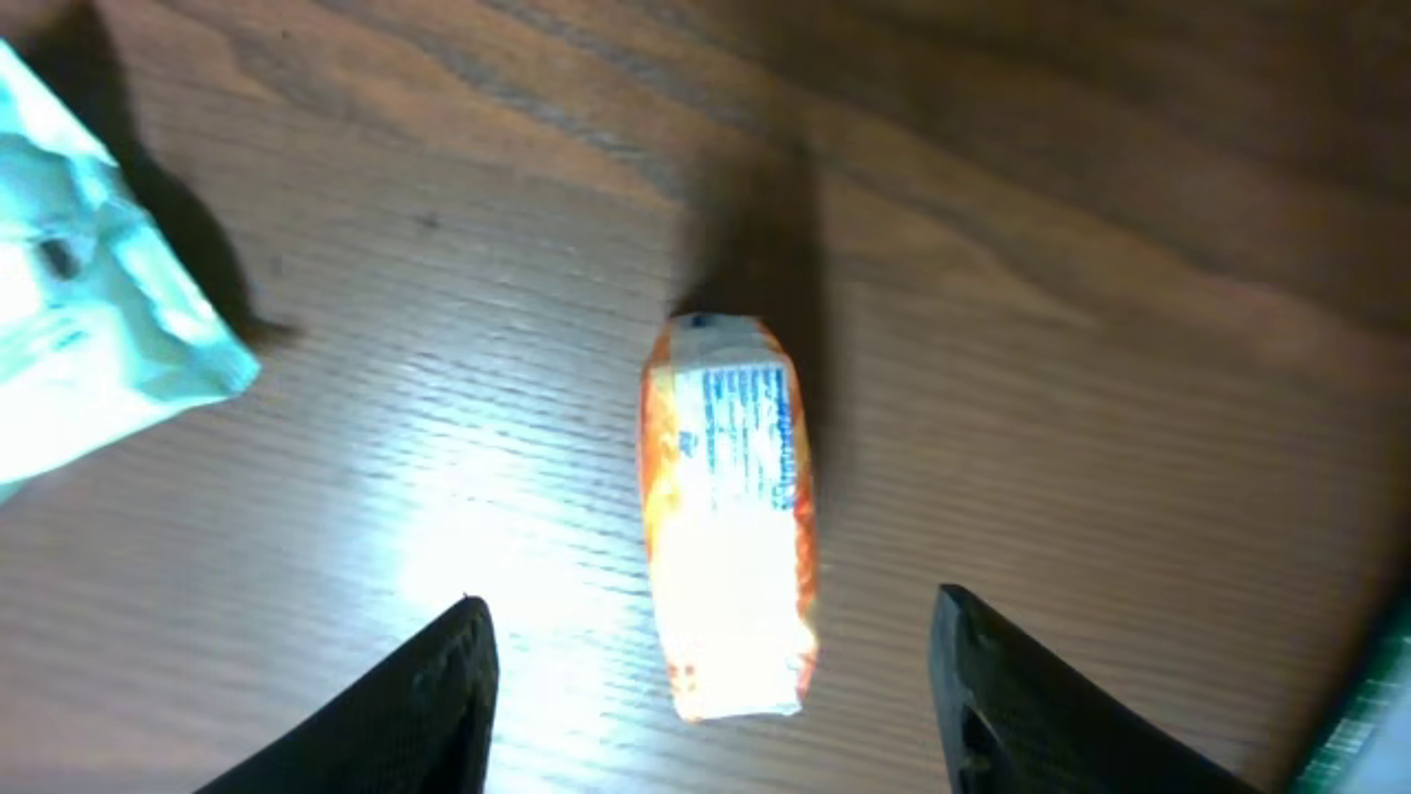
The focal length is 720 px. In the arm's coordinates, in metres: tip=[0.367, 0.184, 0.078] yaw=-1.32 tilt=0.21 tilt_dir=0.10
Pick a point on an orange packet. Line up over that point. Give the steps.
Orange packet: at (722, 442)
Spot straight below the gripper: (693, 559)
Offset right in the image ~ 0.005 m
Offset up in the image ~ 0.020 m
Image right, in the arm's axes = (cos(yaw), sin(yaw)) = (cos(-1.32), sin(-1.32)) = (0.248, -0.969)
Image up, in the arm's axes = (-sin(yaw), cos(yaw)) = (0.969, 0.248)
Move = offset right * image right + offset up * image up = 0.005 * (0.248, -0.969) + 0.020 * (0.969, 0.248) = (0.021, 0.000) m
Target = tip + move = (0.367, 0.184) + (0.021, 0.000) = (0.388, 0.184) m
Distance to move = sqrt(0.021**2 + 0.000**2) = 0.021 m
Already lined up (within 0.02 m)? 0.021 >= 0.02, so no
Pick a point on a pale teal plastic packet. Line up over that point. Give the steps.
Pale teal plastic packet: at (124, 353)
Spot straight below the gripper: (693, 559)
Offset right in the image ~ -0.118 m
Offset up in the image ~ 0.030 m
Image right, in the arm's axes = (cos(yaw), sin(yaw)) = (cos(-1.32), sin(-1.32)) = (0.248, -0.969)
Image up, in the arm's axes = (-sin(yaw), cos(yaw)) = (0.969, 0.248)
Move = offset right * image right + offset up * image up = -0.118 * (0.248, -0.969) + 0.030 * (0.969, 0.248) = (0.000, 0.122) m
Target = tip + move = (0.367, 0.184) + (0.000, 0.122) = (0.367, 0.306) m
Distance to move = sqrt(0.000**2 + 0.122**2) = 0.122 m
Already lined up (within 0.02 m)? 0.122 >= 0.02, so no
